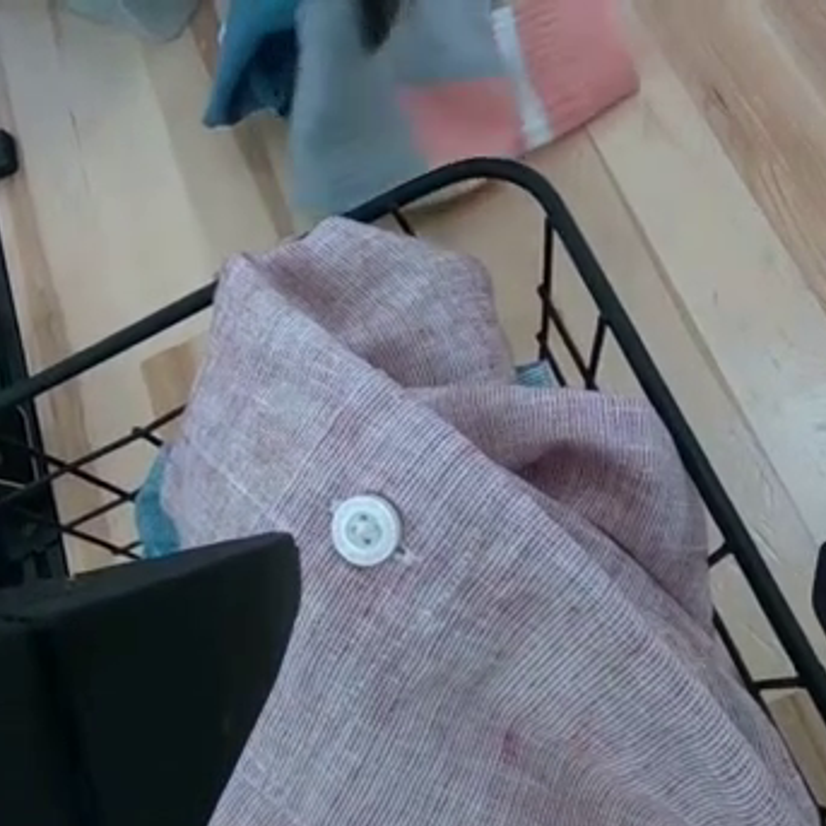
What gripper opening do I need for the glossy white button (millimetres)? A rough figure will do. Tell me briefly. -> The glossy white button: about 13 mm.
